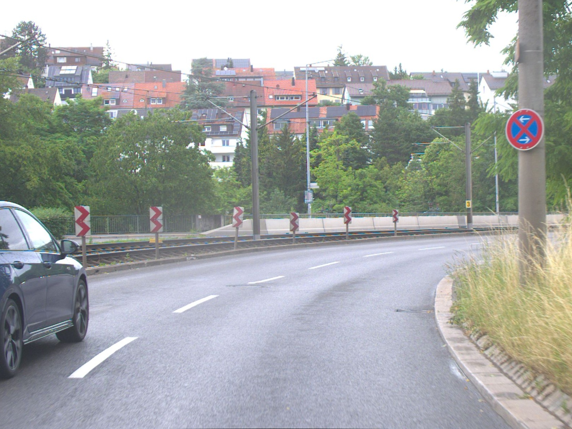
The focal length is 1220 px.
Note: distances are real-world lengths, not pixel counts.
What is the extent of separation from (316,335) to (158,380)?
3.71 m

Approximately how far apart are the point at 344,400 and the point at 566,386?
1.68 metres

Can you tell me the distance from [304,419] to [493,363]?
9.86 ft

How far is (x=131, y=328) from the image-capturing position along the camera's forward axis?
45.9ft

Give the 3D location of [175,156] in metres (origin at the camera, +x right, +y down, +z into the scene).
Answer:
(-6.09, -3.18, 67.44)

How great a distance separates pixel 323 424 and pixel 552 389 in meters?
1.73

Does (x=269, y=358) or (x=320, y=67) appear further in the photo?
(x=320, y=67)

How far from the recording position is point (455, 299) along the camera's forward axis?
18.6 metres

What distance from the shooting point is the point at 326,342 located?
13.0m

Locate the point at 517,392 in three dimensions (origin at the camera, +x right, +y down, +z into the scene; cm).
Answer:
(170, 130, 904)

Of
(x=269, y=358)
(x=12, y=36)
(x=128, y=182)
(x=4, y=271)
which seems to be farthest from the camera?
(x=128, y=182)

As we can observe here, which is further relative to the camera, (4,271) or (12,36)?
(12,36)

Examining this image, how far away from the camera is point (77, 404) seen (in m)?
8.82

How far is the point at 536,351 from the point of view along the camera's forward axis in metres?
9.21

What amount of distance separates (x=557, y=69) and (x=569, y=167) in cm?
256

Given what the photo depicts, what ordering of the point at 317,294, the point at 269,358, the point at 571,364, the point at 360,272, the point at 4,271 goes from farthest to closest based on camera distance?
the point at 360,272, the point at 317,294, the point at 269,358, the point at 4,271, the point at 571,364

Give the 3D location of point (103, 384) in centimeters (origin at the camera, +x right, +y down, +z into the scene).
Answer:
(-145, 134, 971)

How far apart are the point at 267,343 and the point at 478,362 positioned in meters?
2.56

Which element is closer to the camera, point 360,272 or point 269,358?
point 269,358

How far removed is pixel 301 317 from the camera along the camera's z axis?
15.8 metres

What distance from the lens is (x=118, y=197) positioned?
67.2 meters

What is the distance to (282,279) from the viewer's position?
23698 mm

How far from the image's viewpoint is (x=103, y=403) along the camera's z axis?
888 cm
